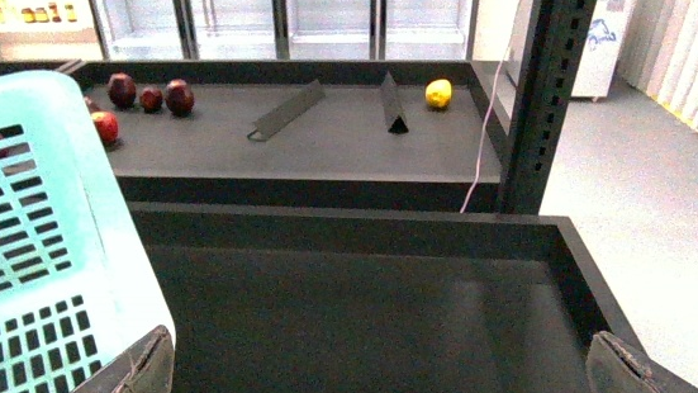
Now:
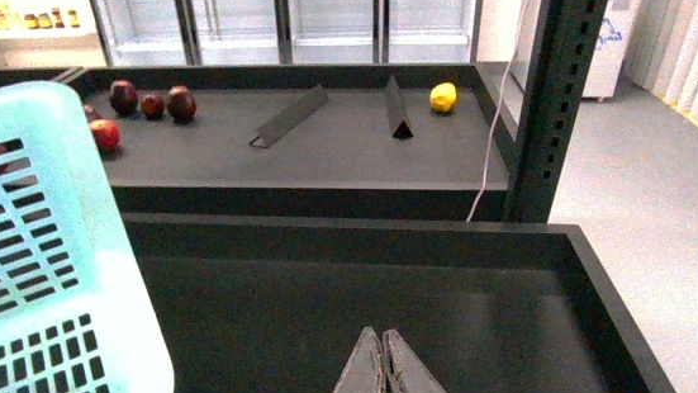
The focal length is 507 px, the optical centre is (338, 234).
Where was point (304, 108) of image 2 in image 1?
[301, 103]
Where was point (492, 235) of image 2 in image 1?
[484, 225]
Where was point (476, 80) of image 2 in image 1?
[472, 77]
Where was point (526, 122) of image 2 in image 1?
[518, 116]
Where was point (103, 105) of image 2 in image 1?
[101, 98]
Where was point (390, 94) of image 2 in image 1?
[387, 90]
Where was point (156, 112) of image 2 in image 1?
[154, 105]
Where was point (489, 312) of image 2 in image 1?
[481, 300]
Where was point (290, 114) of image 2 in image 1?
[287, 108]
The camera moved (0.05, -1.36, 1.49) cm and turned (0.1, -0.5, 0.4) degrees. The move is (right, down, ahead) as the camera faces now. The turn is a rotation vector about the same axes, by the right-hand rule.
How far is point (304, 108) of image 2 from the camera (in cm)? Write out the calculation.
In image 1: (301, 103)
Lens distortion: small
Without the rotation = (301, 103) rotated by (-0.1, 0.5, -0.4) degrees = (305, 104)
Shift in y = 104 - 108 = -4 px, too small to triangulate
Depth by eye: about 132.8 cm
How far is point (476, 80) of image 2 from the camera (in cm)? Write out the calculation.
In image 1: (472, 77)
Lens distortion: small
Without the rotation = (472, 77) rotated by (-0.1, 0.5, -0.4) degrees = (476, 77)
Shift in y = 77 - 80 = -3 px, too small to triangulate
Depth by eye: about 138.5 cm
